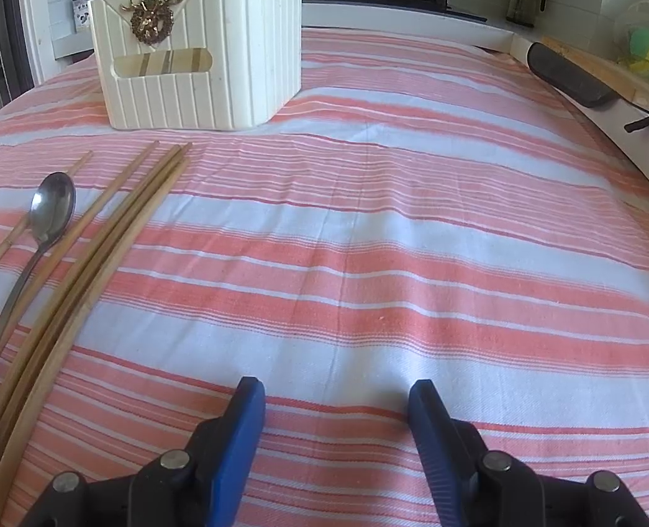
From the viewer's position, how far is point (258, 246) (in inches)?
7.00

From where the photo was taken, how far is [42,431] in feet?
0.338

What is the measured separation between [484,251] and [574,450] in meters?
0.105

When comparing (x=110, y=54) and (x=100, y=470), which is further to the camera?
(x=110, y=54)

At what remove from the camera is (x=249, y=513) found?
3.66 inches

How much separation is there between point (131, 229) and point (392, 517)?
17.8 cm

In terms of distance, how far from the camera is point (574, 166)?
261 millimetres

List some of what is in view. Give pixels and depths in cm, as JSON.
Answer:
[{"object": "striped cloth", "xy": [404, 261], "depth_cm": 17.1}]

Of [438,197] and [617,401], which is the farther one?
[438,197]

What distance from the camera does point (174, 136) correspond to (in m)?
0.264

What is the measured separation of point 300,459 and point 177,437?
0.137 feet

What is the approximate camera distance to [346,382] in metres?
0.127

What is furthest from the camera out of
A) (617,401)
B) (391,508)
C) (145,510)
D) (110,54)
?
(110,54)

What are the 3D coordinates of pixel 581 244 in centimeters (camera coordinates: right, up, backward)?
(14.9, 1.3, -18.6)

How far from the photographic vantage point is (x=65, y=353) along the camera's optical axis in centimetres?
12.9

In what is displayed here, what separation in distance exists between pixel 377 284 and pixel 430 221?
0.056 m

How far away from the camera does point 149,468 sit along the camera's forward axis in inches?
2.66

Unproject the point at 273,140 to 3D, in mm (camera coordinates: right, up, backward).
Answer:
(-36, 86, -255)
